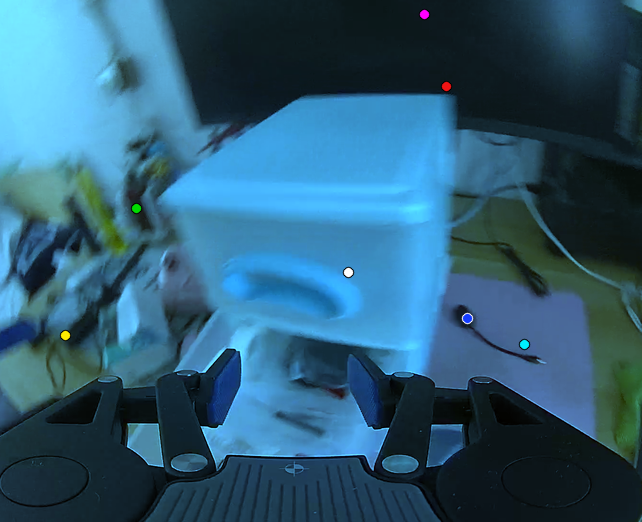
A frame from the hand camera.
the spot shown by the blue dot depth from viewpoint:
436 millimetres
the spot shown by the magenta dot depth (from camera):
286 millimetres
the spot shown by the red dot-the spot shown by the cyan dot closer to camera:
the spot shown by the red dot
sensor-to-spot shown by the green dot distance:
704 millimetres
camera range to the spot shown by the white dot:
183 millimetres
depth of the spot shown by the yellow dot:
478 millimetres
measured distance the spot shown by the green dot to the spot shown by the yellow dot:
332 millimetres
